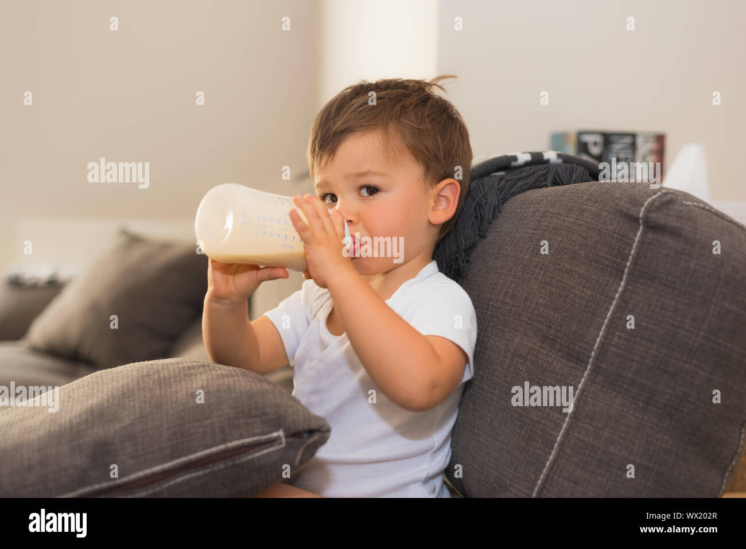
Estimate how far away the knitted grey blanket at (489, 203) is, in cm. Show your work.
Endpoints: (439, 270), (587, 160)
Actual size ≈ 30.9 cm
Size in the image = √((587 − 439)² + (270 − 160)²) = 184 px
Focal length ≈ 600 px
Distance = focal length × actual size / size in the image = 600 × 30.9 / 184 = 100.8 cm
